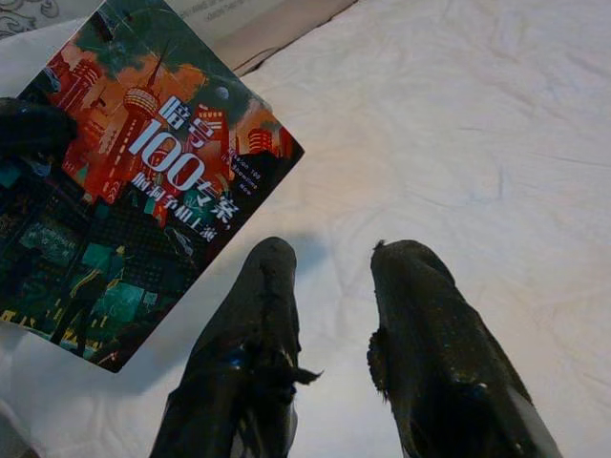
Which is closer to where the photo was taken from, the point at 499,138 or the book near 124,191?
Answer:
the book near 124,191
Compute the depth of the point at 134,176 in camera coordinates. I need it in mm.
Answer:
About 242 millimeters from the camera.
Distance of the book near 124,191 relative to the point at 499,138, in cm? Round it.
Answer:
roughly 41 centimeters
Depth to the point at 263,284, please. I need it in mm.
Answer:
It's 77 millimeters away.
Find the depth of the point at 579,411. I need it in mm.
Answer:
241 millimeters, roughly.
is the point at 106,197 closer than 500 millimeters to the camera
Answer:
Yes.
